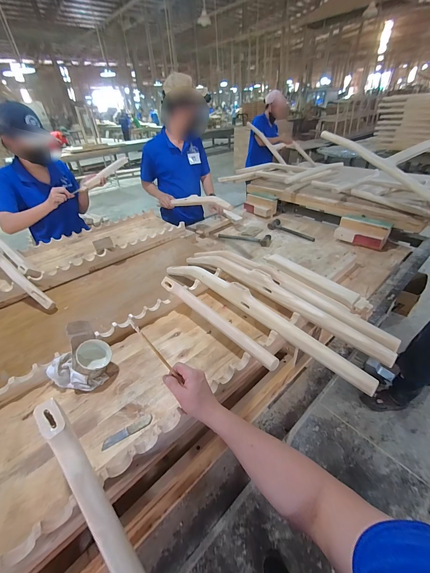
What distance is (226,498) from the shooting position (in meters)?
0.55

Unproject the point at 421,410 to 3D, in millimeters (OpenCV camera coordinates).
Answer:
(1163, 697, 1356)

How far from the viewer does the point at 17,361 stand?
2.240ft

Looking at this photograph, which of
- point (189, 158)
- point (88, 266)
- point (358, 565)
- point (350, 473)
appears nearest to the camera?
point (358, 565)

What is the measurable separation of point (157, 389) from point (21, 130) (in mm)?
1310

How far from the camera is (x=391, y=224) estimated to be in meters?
1.27

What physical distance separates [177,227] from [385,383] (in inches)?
59.61

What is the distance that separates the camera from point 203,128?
4.835ft

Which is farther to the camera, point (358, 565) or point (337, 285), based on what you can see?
point (337, 285)

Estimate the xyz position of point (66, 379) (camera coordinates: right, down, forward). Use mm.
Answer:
(-357, 224, 580)

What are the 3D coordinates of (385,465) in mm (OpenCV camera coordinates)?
(826, 866, 1164)

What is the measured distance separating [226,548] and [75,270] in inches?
50.59

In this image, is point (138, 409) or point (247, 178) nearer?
point (138, 409)

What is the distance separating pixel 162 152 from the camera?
154.7cm

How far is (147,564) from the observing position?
469 mm

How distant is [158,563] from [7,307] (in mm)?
879

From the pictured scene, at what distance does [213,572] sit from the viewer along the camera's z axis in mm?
926

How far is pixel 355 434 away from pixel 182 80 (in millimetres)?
2112

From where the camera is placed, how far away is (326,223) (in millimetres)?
1666

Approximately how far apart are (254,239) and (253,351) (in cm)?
103.0

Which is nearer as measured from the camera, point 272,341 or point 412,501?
point 272,341

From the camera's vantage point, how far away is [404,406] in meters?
1.38

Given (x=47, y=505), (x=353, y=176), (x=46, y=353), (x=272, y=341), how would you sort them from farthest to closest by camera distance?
(x=353, y=176), (x=46, y=353), (x=272, y=341), (x=47, y=505)
